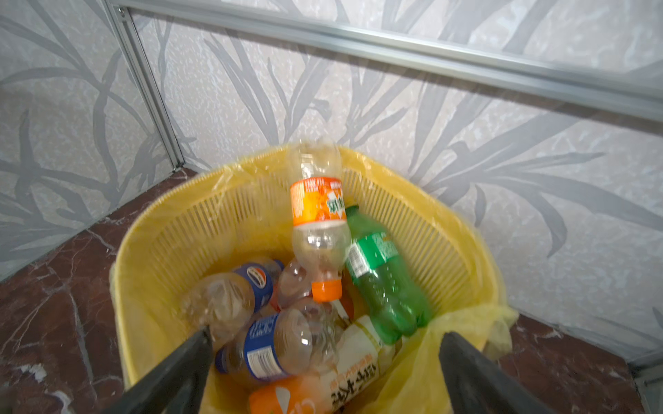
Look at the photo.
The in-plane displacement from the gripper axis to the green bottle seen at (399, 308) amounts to 7.9 cm to the right and 10.2 cm down.
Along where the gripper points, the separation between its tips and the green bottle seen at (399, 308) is 10.5 cm.
